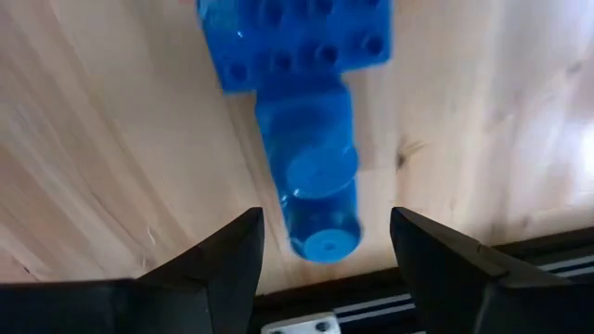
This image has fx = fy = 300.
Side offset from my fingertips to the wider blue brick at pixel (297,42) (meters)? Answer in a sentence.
The side offset from the fingertips to the wider blue brick at pixel (297,42) works out to 0.012 m to the left.

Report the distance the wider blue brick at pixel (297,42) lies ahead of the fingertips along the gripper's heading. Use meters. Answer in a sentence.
Along the tool axis, the wider blue brick at pixel (297,42) sits beyond the tool tip by 0.017 m.

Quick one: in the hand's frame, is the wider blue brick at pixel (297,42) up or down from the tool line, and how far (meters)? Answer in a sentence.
The TCP, moving up or down in the gripper's own frame to center on the wider blue brick at pixel (297,42), needs to go 0.060 m up.

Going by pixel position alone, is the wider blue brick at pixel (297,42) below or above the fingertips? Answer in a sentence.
The wider blue brick at pixel (297,42) appears above the fingertips in the picture.

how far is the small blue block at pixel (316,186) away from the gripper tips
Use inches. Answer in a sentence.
Measured at the fingertips, my distance to the small blue block at pixel (316,186) is 0.7 in.

